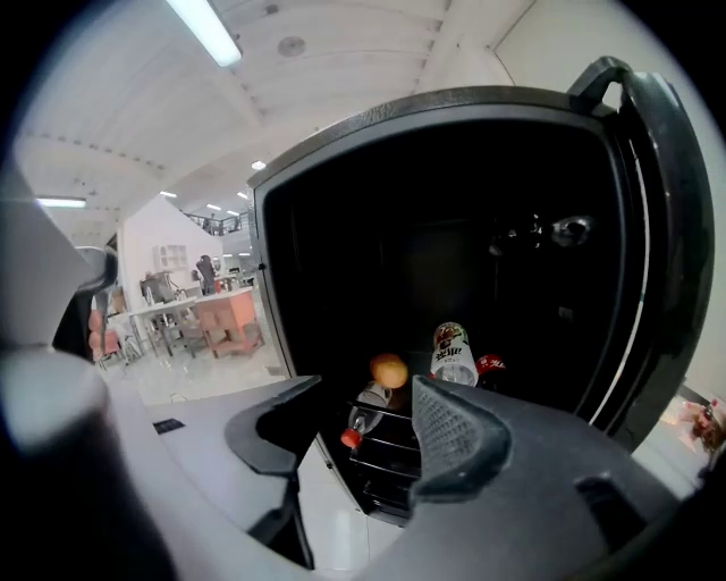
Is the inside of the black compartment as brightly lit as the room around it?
The compartment's interior is very dark, while the room around it is bright.

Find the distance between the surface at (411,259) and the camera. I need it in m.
0.449 m from the camera.

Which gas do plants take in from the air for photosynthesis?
Carbon dioxide

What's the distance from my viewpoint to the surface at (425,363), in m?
Depth: 0.446 m.

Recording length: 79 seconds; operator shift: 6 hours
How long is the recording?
The recording is 79 seconds long.

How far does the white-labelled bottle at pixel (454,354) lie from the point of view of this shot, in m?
Its depth is about 0.286 m.

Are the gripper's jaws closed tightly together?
No, there is a clear gap between the two jaws.

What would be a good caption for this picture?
A gripper reaches toward a few bottles and a round fruit inside an open, dark-lined compartment.

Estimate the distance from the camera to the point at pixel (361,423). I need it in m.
Approximately 0.304 m.

